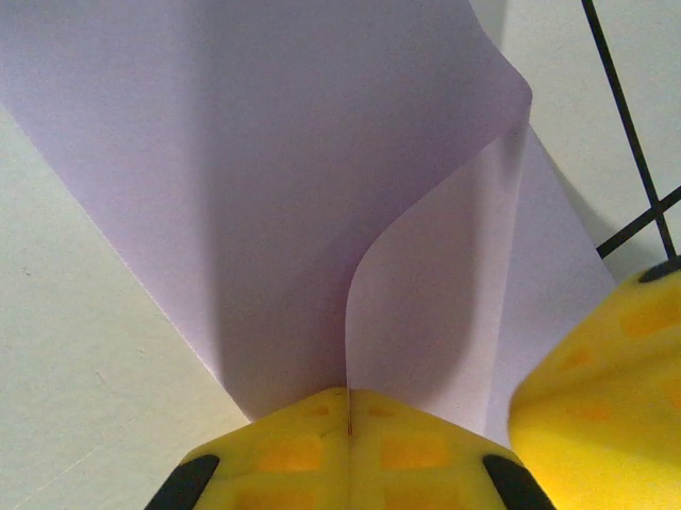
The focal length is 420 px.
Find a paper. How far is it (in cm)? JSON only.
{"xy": [242, 142], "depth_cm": 8.5}
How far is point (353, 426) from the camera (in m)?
0.073
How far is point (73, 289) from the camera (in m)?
0.076
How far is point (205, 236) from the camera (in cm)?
8.4
